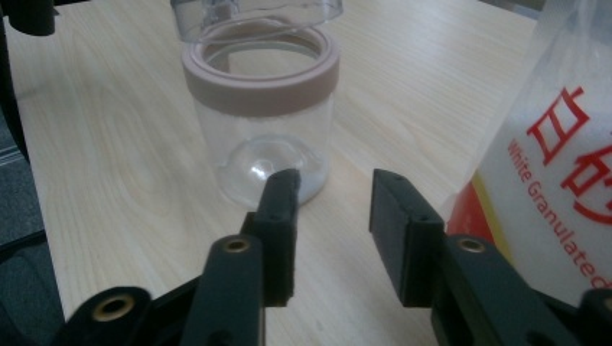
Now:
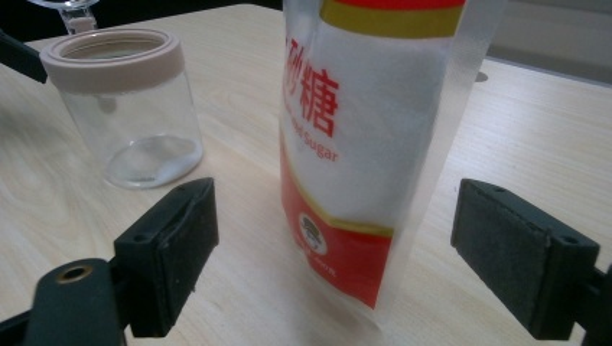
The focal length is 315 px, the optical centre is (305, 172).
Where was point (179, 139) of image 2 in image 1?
[314, 163]
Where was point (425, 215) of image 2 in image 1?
out of view
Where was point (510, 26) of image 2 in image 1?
out of view
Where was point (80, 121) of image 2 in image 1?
[213, 138]
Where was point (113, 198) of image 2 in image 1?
[231, 219]
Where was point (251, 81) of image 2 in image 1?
[370, 70]
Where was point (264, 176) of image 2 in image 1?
hidden
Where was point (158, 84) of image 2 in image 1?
[314, 107]
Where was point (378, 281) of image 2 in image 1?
out of view
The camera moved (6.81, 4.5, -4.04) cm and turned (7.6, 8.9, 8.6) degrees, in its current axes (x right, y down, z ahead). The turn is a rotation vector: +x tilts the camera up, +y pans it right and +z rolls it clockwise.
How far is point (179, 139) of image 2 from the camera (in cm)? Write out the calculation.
In image 1: (314, 163)
Lens distortion: small
Corrected for the turn = (314, 163) rotated by (-7.6, -8.9, -8.6) degrees = (267, 207)
Parallax in x = 267 - 179 = 88 px
Pixels from centre = 267 - 305 = -38 px
Depth = (focal length * move right - pixels from centre * move ahead) / parallax = (315 * 6.81 - (-38) * (-4.04)) / 88 = (2145.15 - 153.52) / 88 = 1991.63 / 88 = 22.6 cm
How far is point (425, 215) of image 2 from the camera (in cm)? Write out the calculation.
In image 1: out of view, so can't triangulate
Estimated depth ≈ 21.2 cm
